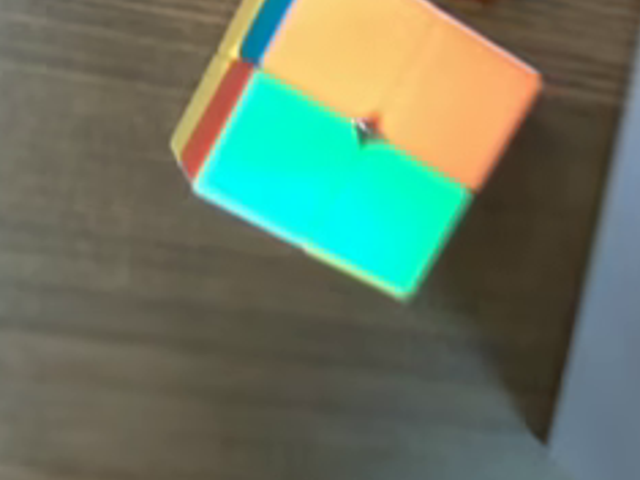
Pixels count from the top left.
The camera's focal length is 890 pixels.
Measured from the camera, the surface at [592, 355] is 23 cm away.
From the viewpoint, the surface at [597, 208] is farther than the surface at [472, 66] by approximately 7 cm.
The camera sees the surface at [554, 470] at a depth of 25 cm.
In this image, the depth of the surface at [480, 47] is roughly 17 cm.
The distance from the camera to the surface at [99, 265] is 21 cm.
